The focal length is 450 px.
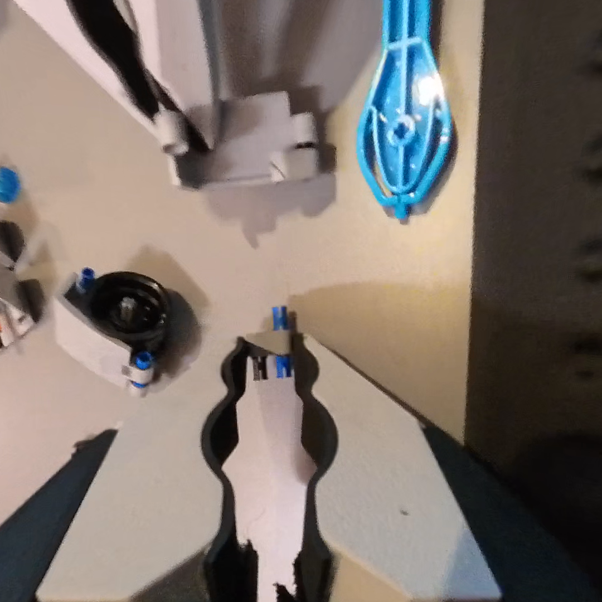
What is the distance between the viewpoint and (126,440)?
3.35 inches

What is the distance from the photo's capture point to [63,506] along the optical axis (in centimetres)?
6.8

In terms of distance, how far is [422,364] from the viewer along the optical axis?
0.456 feet

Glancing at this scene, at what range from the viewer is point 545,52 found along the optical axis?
4.68 inches

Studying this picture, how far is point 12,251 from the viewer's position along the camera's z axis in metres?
0.22

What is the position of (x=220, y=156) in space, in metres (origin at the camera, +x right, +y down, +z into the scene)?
(-0.025, -0.040, 0.146)

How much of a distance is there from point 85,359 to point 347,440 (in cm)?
11.3

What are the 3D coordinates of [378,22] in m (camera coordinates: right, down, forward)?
(0.022, -0.079, 0.156)

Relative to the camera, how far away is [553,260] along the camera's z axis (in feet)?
0.37

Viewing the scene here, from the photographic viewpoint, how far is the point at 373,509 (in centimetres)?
7.1

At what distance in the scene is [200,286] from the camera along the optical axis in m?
0.17

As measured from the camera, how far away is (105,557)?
6.0cm

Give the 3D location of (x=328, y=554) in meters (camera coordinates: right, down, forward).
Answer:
(0.004, 0.040, 0.063)
